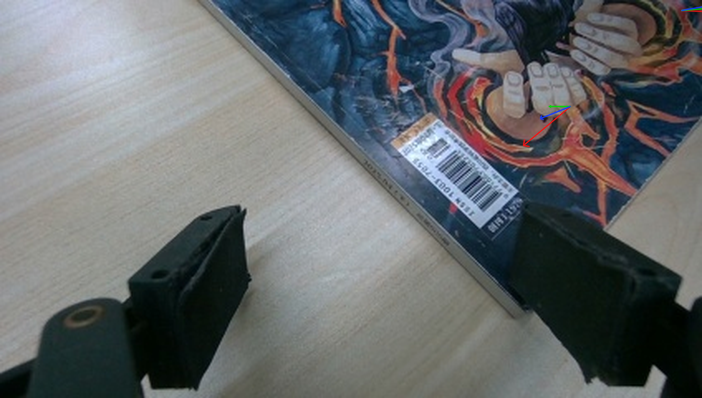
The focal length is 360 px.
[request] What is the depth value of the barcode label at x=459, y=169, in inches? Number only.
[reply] 4.5
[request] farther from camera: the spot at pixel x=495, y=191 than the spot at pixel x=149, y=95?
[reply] No
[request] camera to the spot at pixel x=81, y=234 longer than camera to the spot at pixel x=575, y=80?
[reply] No
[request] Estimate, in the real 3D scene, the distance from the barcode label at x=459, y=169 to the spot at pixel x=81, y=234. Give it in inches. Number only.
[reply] 4.7
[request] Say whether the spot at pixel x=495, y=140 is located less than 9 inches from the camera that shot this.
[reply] Yes
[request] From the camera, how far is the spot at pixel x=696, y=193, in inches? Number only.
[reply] 5.0
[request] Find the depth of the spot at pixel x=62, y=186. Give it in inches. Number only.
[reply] 4.5
